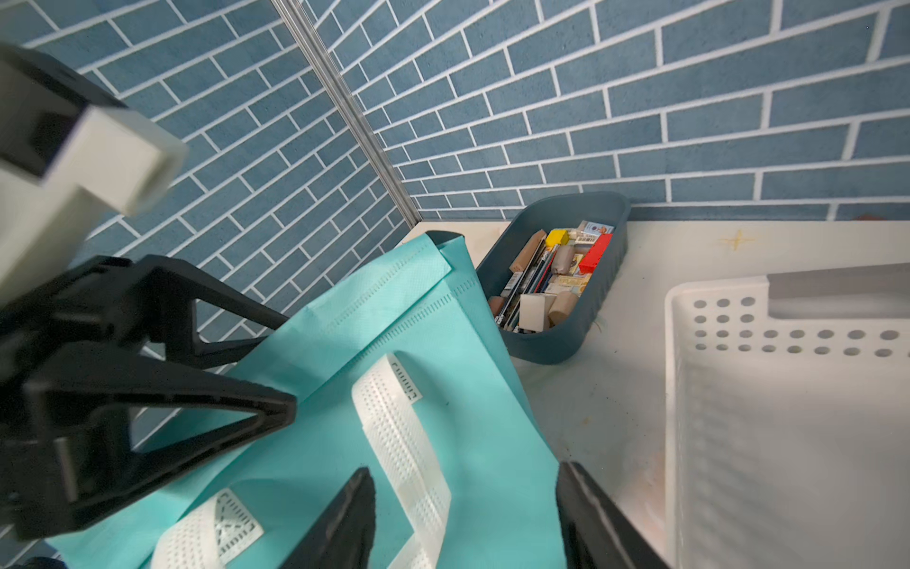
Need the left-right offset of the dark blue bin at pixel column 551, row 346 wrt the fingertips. 9.5 centimeters right
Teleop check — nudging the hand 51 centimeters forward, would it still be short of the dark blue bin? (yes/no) no
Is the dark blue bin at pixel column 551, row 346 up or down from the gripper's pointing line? down
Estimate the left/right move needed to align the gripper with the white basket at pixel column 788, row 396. 26.2 centimeters right
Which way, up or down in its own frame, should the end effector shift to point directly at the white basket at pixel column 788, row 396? down
